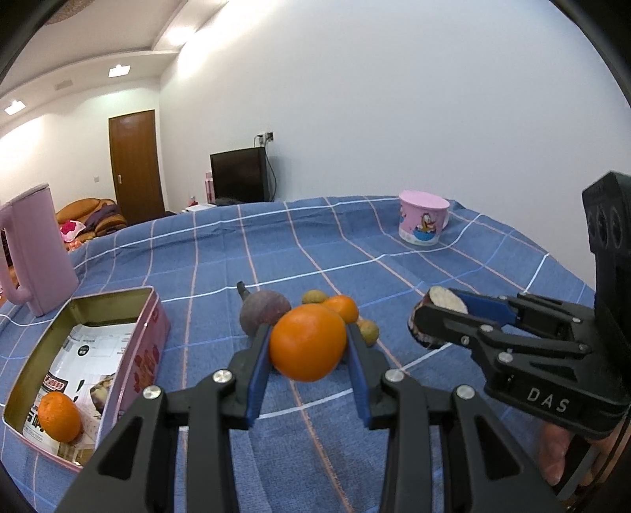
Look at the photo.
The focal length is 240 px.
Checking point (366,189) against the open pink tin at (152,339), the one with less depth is the open pink tin at (152,339).
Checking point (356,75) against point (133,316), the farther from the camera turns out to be point (356,75).
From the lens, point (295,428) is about 14 cm away.
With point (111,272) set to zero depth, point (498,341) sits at -26 cm.
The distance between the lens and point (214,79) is 173 cm.
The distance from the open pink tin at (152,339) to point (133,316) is 8 cm.
